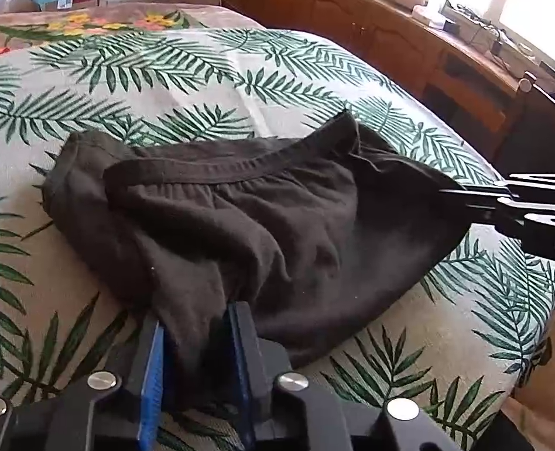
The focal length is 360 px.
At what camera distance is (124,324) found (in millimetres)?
137

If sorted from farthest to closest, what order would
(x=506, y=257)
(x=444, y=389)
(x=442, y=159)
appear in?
(x=442, y=159) > (x=506, y=257) > (x=444, y=389)

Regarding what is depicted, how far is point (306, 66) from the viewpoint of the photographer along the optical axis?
383 millimetres

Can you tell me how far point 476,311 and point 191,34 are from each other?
1.303ft

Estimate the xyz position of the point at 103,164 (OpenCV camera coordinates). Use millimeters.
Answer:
(-87, -32, 166)

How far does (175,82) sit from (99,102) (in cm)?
7.2

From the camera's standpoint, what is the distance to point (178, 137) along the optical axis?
232mm

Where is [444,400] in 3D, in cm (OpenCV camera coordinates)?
(9.0, 8.7, 15.6)

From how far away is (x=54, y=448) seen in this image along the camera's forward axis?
48mm

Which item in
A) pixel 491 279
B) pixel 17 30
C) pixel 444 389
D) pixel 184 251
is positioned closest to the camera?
pixel 184 251

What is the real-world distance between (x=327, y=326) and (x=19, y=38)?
1.229 meters

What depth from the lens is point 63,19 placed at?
3.114 ft

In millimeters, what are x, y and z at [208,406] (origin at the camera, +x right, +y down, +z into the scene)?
(-24, 70, 126)

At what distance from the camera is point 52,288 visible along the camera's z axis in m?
0.136

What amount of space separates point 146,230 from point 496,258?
0.843 ft

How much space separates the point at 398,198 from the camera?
0.212 m

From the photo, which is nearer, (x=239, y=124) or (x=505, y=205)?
(x=505, y=205)

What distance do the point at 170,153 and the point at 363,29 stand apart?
1490 millimetres

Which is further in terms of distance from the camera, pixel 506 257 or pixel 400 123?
pixel 400 123

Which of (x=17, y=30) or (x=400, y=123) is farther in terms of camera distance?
(x=17, y=30)

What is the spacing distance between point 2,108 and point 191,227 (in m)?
0.207

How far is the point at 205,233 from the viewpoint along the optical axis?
0.135 m

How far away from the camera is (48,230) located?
15.4 cm
